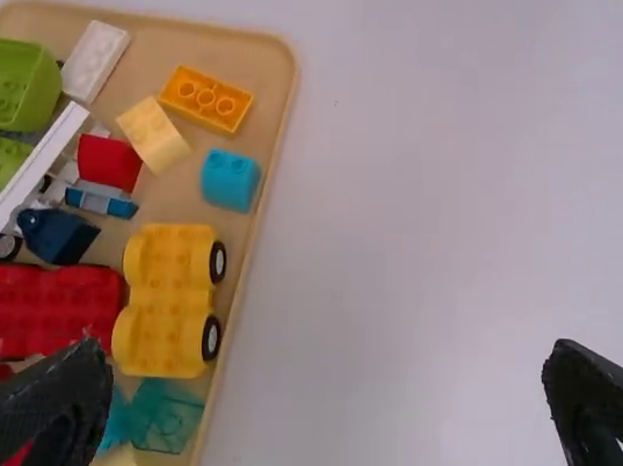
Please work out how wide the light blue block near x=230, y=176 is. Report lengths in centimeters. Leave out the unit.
3.9
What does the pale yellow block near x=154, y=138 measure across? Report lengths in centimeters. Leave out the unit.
3.1
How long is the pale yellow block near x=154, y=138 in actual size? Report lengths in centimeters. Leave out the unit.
4.8
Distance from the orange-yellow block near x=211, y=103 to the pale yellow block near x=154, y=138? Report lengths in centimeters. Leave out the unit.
4.7
